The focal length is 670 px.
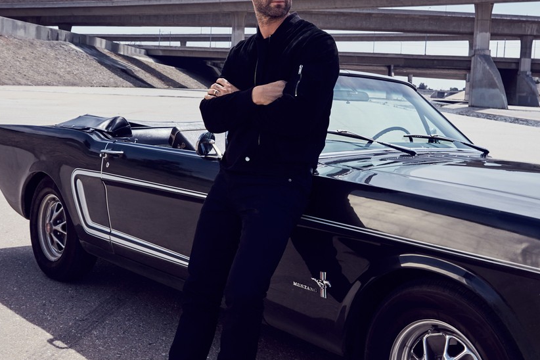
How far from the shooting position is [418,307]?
245 centimetres

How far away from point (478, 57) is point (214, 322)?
40.8 m

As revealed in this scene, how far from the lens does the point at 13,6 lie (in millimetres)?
65101

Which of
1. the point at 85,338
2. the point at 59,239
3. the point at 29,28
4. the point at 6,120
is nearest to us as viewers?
the point at 85,338

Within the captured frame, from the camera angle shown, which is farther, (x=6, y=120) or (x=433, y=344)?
(x=6, y=120)

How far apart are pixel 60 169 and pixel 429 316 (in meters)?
2.93

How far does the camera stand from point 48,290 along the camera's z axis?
181 inches

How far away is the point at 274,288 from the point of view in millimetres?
3009

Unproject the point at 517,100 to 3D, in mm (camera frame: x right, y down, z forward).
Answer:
(23959, -7718, 63690)

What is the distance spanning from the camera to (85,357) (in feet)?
11.6

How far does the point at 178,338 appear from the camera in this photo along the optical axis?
8.96 ft

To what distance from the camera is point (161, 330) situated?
12.8 feet

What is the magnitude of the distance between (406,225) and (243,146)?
0.72m

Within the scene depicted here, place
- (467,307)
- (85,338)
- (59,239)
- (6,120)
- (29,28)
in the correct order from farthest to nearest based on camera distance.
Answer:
(29,28) > (6,120) > (59,239) > (85,338) > (467,307)

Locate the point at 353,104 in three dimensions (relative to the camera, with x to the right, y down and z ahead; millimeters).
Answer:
(488, -442, 3879)

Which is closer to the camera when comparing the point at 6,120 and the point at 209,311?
the point at 209,311

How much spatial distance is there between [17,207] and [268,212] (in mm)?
3135

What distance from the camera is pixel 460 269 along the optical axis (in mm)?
2301

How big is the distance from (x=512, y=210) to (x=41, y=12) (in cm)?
6788

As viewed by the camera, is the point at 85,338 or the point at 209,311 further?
the point at 85,338

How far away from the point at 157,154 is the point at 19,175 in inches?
69.1

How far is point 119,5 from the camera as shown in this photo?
59945mm

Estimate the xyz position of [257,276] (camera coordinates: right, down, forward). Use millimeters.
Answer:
(-45, 359, 2551)
